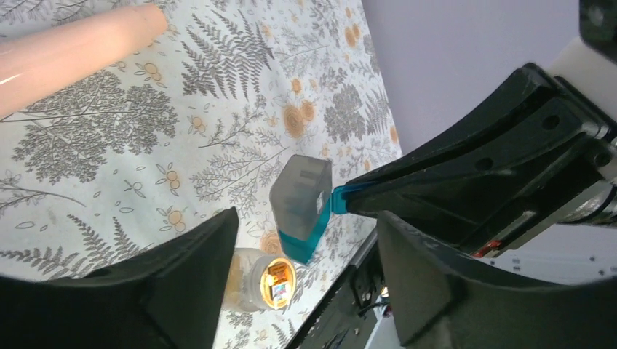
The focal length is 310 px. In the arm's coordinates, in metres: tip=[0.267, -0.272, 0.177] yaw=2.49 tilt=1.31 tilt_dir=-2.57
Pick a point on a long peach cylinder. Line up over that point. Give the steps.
Long peach cylinder: at (48, 59)
Spot straight below the gripper: (141, 234)
Offset right in the picture: about -0.085 m
Offset up in the picture: about 0.098 m
Picture right, in the arm's axes = (cos(yaw), sin(yaw)) = (cos(2.49), sin(2.49)) = (-0.795, 0.606)
Picture up, in the arm's axes = (-sin(yaw), cos(yaw)) = (-0.606, -0.795)
Move = offset right * picture right + offset up * picture up = -0.085 * (-0.795, 0.606) + 0.098 * (-0.606, -0.795) = (0.008, -0.129) m
Goal = tip + move = (0.267, -0.272) + (0.008, -0.129) = (0.275, -0.401) m
Length of the move = sqrt(0.008^2 + (-0.129)^2) = 0.129 m
Lined up already (within 0.02 m)? 0.129 >= 0.02, so no
